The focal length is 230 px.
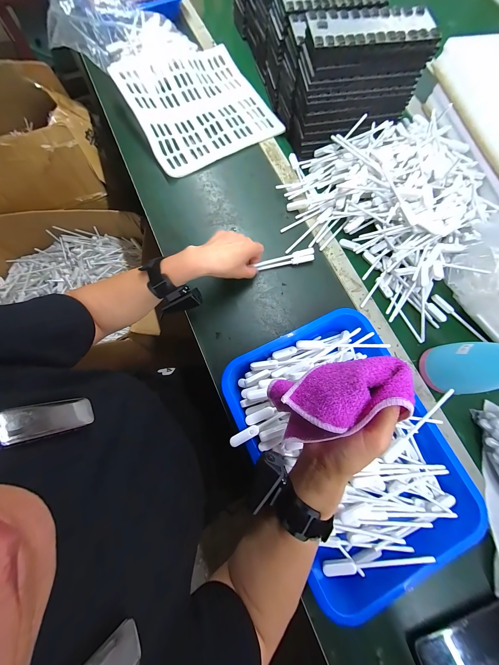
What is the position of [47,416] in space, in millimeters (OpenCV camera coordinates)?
(-166, 69, 189)

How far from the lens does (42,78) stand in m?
0.650

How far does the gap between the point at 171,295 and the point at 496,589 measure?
0.642 meters

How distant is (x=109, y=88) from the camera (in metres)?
0.544

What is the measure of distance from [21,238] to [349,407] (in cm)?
100.5

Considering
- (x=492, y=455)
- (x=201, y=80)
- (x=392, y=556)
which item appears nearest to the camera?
(x=392, y=556)

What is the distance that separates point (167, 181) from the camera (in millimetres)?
502

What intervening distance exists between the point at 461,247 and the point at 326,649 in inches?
25.59

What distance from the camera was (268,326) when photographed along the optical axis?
1.405ft

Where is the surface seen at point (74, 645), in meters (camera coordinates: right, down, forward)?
(-0.103, 0.184, 0.136)

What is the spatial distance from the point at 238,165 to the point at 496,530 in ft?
2.576

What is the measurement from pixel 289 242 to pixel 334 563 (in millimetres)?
528

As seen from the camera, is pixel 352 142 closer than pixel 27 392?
No

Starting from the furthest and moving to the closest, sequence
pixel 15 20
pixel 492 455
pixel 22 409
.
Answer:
pixel 15 20 > pixel 492 455 > pixel 22 409

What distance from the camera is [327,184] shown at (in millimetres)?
473

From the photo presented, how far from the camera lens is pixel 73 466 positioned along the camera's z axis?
0.626ft

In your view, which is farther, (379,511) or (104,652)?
(379,511)

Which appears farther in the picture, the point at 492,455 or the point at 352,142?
the point at 352,142

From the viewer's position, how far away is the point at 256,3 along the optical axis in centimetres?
50.9

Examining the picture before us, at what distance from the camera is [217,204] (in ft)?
1.609

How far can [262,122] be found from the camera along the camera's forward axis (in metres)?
0.542

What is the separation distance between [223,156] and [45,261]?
67.0cm

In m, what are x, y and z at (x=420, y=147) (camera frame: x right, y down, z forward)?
(0.334, -0.361, 0.450)
